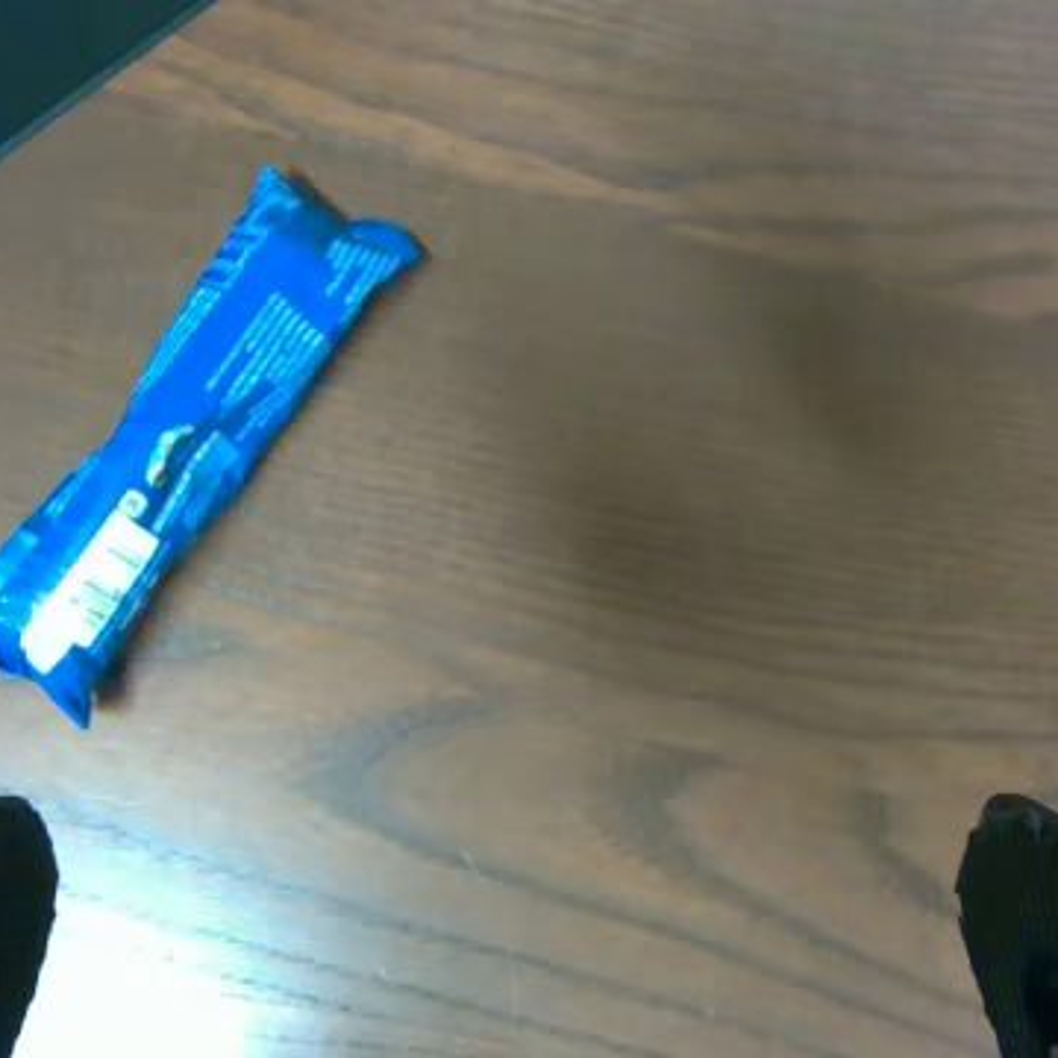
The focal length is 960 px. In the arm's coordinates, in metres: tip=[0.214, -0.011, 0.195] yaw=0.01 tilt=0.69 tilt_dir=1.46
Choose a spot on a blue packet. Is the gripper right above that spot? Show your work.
Blue packet: at (54, 601)
Going straight down, the gripper lands at: (430, 807)
Error right in the picture: about -0.107 m
Error up in the picture: about 0.057 m
Picture right, in the arm's axes = (cos(yaw), sin(yaw)) = (cos(0.01), sin(0.01)) = (1.000, 0.010)
Picture up, in the arm's axes = (-sin(yaw), cos(yaw)) = (-0.010, 1.000)
Move = error right * picture right + error up * picture up = -0.107 * (1.000, 0.010) + 0.057 * (-0.010, 1.000) = (-0.108, 0.056) m
New position = tip + move = (0.214, -0.011) + (-0.108, 0.056) = (0.106, 0.045) m
Length of the move = sqrt((-0.108)^2 + 0.056^2) = 0.122 m
Lined up (within 0.02 m)? 0.122 >= 0.02, so no
